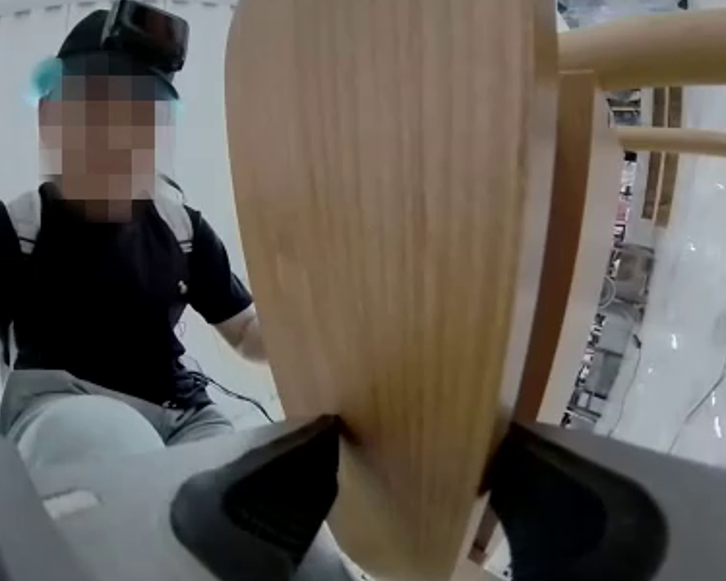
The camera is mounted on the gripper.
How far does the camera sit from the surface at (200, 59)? Around 189 cm.
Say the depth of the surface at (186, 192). Around 216 cm.
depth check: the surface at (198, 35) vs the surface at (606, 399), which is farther The surface at (606, 399).
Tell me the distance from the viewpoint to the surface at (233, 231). Around 248 cm.
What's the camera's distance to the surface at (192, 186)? Around 218 cm.
